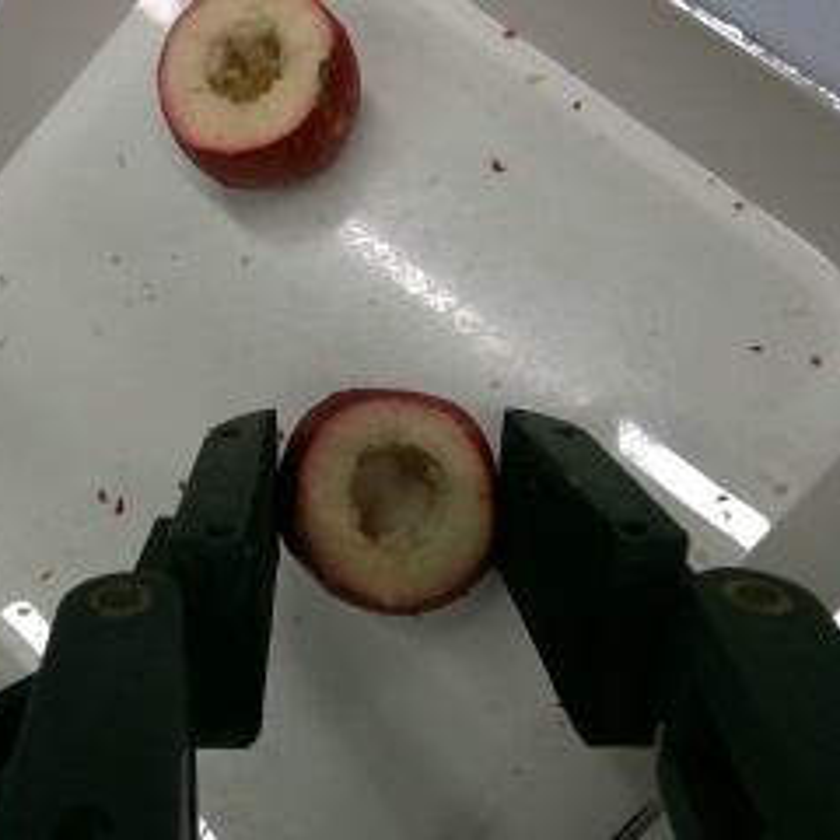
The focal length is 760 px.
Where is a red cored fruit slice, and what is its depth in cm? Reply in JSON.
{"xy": [257, 78], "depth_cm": 11.3}
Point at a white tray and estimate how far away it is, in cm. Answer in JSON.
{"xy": [719, 278], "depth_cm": 10.8}
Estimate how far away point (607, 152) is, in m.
0.113
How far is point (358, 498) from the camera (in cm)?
8.4
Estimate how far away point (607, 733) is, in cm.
7.1
